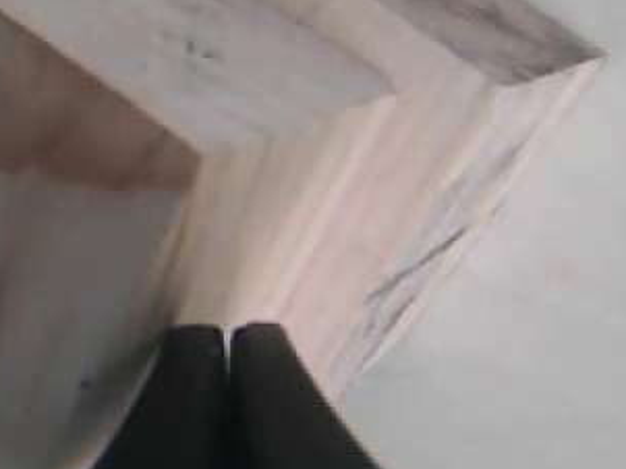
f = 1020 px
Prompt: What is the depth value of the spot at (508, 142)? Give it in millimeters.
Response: 181 mm

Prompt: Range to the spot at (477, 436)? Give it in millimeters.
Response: 246 mm

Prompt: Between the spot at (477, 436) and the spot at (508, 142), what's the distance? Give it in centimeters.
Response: 9.0 cm

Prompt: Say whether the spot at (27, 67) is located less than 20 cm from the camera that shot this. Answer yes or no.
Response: Yes

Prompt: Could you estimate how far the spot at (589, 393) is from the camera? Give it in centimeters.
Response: 23.4 cm

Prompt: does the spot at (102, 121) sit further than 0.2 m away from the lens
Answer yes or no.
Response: No

